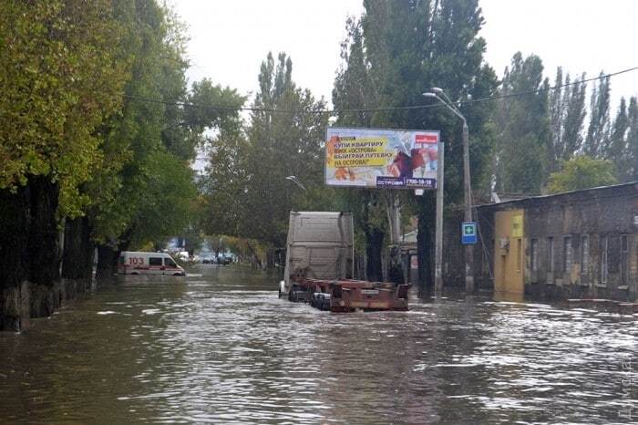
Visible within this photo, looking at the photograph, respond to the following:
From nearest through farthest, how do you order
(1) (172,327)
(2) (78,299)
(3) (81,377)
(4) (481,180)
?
(3) (81,377)
(1) (172,327)
(2) (78,299)
(4) (481,180)

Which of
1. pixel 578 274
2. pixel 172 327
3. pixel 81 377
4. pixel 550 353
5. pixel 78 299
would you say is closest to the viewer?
pixel 81 377

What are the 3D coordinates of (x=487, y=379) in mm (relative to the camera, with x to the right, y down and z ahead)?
(2276, 2264, 14234)

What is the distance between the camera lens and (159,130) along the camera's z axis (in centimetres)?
4200

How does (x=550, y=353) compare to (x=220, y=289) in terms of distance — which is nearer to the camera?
(x=550, y=353)

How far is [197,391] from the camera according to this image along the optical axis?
41.9ft

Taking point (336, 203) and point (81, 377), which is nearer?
point (81, 377)

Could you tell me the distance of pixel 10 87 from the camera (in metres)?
18.8

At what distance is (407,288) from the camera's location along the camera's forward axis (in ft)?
105

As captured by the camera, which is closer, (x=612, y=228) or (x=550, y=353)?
(x=550, y=353)

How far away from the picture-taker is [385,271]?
226 ft

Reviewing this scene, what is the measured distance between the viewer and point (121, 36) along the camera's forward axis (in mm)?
30484

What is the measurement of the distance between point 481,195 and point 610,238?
27.3 m

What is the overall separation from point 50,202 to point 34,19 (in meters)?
6.84

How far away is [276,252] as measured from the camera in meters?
46.2

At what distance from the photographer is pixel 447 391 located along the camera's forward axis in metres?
12.9

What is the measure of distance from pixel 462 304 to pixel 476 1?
22120mm

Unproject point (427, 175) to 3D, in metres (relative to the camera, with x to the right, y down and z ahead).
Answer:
(5.12, -1.73, 49.41)

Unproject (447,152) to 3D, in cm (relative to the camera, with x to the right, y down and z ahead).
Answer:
(658, -305, 5369)

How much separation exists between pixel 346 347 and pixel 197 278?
2243 inches

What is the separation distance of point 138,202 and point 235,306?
15.9 meters

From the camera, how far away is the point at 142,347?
61.6 ft

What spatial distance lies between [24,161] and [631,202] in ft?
93.2
